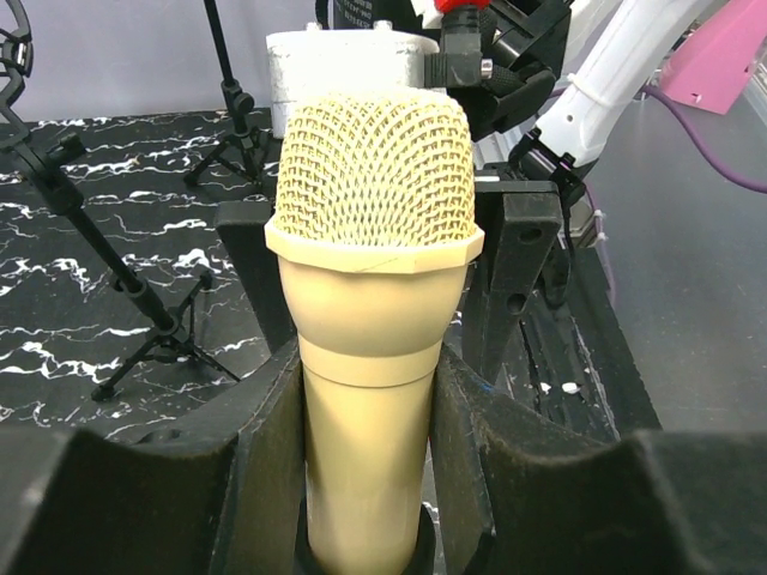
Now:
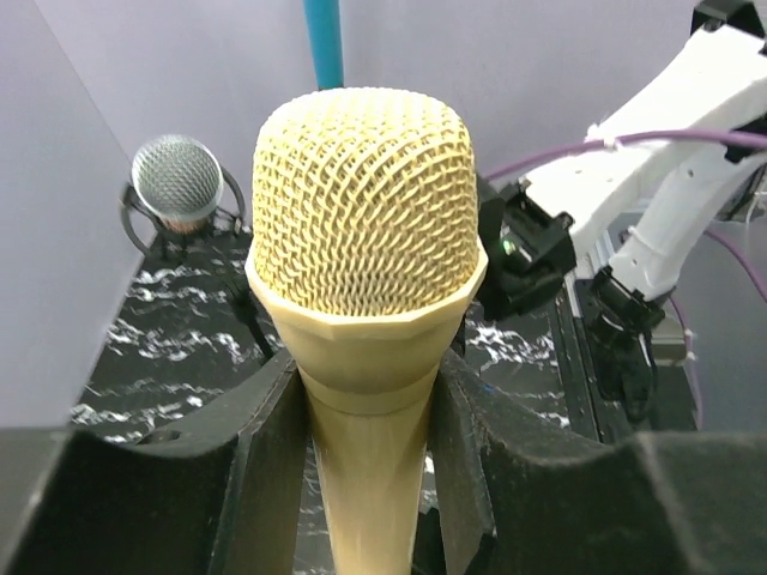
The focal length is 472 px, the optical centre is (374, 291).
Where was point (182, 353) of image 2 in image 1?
[5, 286]
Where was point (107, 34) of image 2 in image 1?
out of view
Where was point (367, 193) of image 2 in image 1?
moved
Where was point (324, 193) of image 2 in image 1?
moved
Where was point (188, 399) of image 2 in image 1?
[22, 343]
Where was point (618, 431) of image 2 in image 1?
[540, 322]
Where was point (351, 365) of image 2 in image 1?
moved
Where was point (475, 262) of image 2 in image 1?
moved
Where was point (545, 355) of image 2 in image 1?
hidden
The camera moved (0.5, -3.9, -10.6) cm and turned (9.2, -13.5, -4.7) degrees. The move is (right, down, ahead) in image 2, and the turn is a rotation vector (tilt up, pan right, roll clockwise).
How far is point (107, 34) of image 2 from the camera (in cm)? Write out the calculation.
Same point in image 1: out of view, so can't triangulate
Depth ~ 65.4 cm
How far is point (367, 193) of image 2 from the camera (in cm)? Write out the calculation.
Same point in image 1: it moved, so can't triangulate
Depth ~ 8.4 cm
